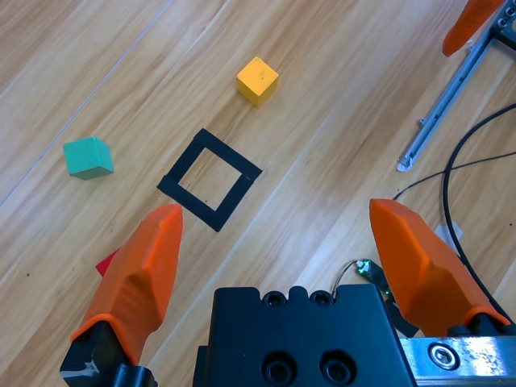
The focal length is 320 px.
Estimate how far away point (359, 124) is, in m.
0.441
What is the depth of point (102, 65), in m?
0.444
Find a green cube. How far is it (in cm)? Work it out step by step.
Location: (87, 157)
Edge pixels: (66, 163), (110, 153)
Size in pixels = sqrt((110 - 66)**2 + (163 - 153)**2) = 45 px
True size ~ 5.4 cm
Distance = focal length * true size / size in pixels = 320 * 5.4 / 45 = 38.4 cm
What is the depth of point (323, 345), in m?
0.066
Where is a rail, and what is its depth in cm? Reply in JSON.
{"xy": [451, 89], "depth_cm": 44.4}
